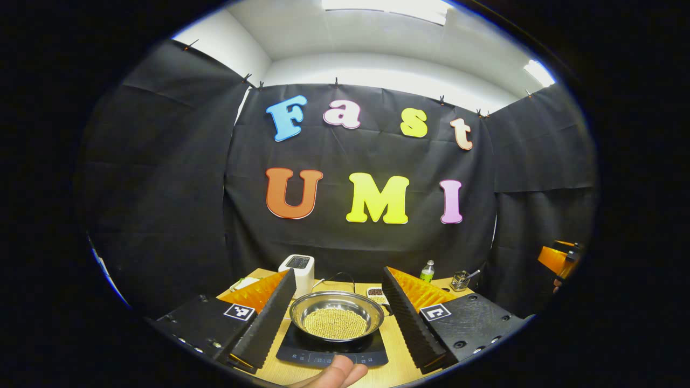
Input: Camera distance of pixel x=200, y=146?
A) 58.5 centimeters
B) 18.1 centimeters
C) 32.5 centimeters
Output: A
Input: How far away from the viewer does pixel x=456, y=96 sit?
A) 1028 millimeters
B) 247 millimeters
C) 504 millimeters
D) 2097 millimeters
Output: A
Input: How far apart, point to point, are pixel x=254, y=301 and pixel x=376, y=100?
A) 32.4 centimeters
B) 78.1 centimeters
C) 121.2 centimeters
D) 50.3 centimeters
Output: C
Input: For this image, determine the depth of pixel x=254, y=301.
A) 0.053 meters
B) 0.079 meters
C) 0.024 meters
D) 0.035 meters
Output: B
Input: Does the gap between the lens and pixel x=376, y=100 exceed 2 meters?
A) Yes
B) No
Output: B
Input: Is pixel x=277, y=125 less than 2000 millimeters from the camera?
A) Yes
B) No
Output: A
